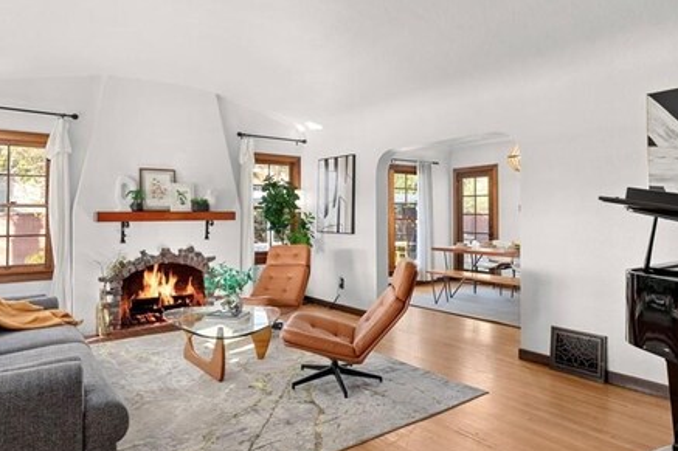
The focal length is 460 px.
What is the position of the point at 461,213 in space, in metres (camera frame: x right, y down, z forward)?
(2.35, -0.23, 8.88)

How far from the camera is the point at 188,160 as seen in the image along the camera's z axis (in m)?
5.80

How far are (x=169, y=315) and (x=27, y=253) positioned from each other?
237 cm

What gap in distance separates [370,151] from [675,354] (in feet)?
13.6

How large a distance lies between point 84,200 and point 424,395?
13.8 feet

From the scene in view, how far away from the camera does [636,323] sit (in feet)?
7.76

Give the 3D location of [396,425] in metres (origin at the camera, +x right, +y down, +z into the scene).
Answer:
(0.36, 1.26, 2.87)

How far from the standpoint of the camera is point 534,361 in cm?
414

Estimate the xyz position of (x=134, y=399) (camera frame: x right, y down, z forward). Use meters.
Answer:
(-1.48, 1.26, 3.22)

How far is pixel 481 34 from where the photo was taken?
348 cm

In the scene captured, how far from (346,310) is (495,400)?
305cm

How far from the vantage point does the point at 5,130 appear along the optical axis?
4.93m

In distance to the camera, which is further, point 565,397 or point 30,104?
point 30,104

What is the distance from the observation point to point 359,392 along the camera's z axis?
336cm

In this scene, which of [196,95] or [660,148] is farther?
[196,95]

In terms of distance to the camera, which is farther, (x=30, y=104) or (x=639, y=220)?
(x=30, y=104)

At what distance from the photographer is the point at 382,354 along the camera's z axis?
436cm

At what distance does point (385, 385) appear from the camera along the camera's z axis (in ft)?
11.6

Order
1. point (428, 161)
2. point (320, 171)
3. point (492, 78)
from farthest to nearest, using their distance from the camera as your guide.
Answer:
point (428, 161)
point (320, 171)
point (492, 78)

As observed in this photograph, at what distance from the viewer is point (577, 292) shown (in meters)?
3.86

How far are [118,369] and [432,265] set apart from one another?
6.12 meters

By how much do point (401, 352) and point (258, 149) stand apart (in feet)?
12.1

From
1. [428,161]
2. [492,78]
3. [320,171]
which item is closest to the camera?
[492,78]
